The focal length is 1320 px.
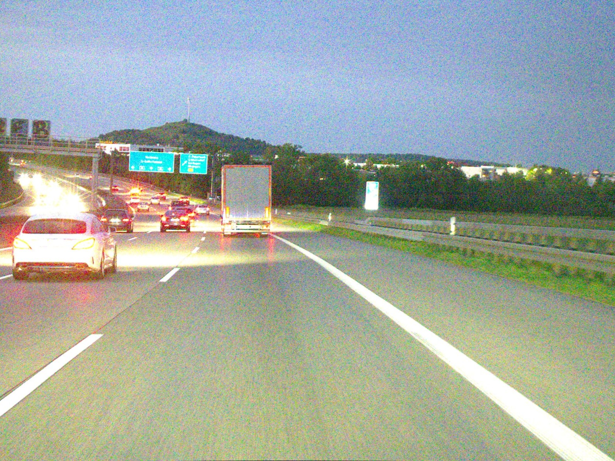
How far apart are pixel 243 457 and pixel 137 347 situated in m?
6.38

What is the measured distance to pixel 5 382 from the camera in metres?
11.3

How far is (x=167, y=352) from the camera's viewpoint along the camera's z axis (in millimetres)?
13763

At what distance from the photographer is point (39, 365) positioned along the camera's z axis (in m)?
12.5

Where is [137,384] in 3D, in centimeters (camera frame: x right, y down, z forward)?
(-145, 131, 1125)

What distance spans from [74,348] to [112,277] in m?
13.5

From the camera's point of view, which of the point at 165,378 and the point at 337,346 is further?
the point at 337,346

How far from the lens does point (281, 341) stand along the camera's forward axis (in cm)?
1506

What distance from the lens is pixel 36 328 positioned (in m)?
16.2

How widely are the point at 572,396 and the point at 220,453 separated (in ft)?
12.4

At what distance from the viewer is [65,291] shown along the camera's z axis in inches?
912

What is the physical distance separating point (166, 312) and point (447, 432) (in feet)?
33.4

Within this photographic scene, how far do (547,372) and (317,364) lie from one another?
218 centimetres

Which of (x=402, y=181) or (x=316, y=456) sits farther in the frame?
(x=402, y=181)

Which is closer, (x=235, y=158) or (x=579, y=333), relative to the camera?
(x=579, y=333)

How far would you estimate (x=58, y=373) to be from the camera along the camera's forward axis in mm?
11922

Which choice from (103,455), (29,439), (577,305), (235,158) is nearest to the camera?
(103,455)

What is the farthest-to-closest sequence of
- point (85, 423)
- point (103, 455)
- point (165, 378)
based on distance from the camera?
1. point (165, 378)
2. point (85, 423)
3. point (103, 455)

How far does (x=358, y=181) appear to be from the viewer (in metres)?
73.7

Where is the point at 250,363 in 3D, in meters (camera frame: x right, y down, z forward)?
(-0.56, 1.29, 12.81)

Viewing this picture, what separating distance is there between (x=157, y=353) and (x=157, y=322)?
3.44 metres

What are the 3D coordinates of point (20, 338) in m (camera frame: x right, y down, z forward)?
(-3.31, 1.24, 15.15)

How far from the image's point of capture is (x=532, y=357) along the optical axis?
1363 cm
